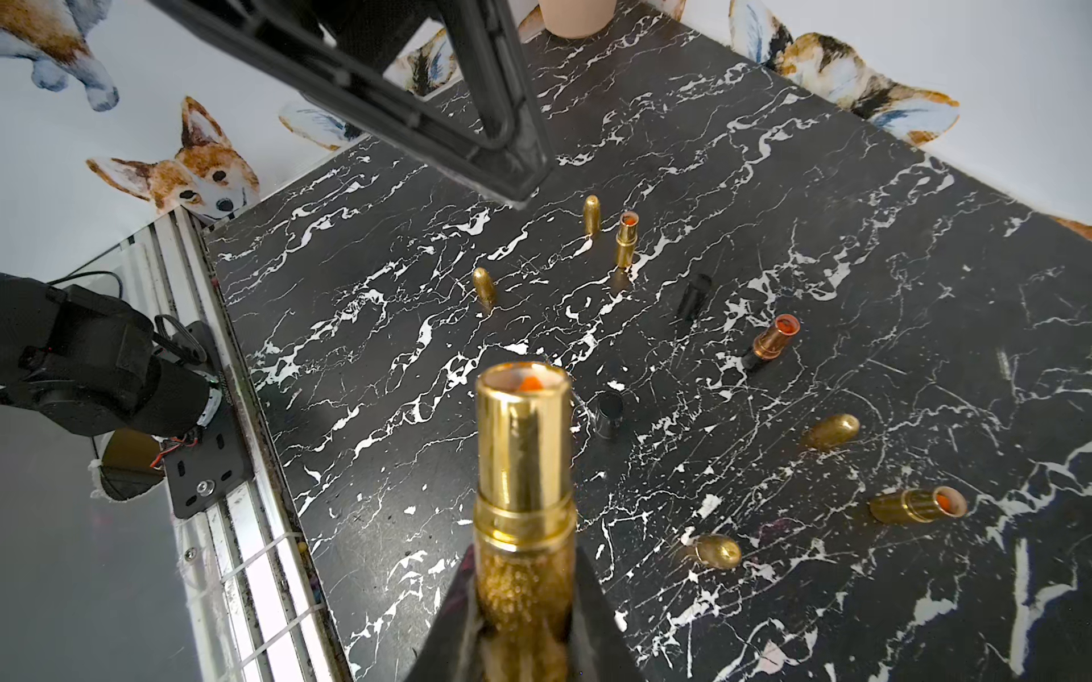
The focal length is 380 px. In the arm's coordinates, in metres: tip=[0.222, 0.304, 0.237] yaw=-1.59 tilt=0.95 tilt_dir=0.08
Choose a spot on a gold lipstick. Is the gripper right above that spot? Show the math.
Gold lipstick: pixel (525, 510)
Spot straight below the gripper: (532, 562)
Error right in the image ~ 0.004 m
Error up in the image ~ 0.008 m
Image right, in the arm's axes = (cos(yaw), sin(yaw)) = (cos(-1.59), sin(-1.59)) = (-0.019, -1.000)
Image up, in the arm's axes = (-sin(yaw), cos(yaw)) = (1.000, -0.019)
Move = error right * image right + error up * image up = 0.004 * (-0.019, -1.000) + 0.008 * (1.000, -0.019) = (0.008, -0.004) m
Goal = tip + move = (0.222, 0.304) + (0.008, -0.004) = (0.230, 0.300) m
Length of the move = sqrt(0.008**2 + (-0.004)**2) = 0.009 m
Lined up (within 0.02 m)? 0.009 < 0.02, so yes
